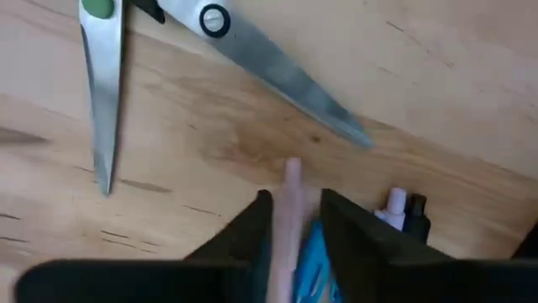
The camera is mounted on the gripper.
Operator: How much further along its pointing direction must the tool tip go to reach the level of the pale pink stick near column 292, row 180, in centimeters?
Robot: 1.5cm
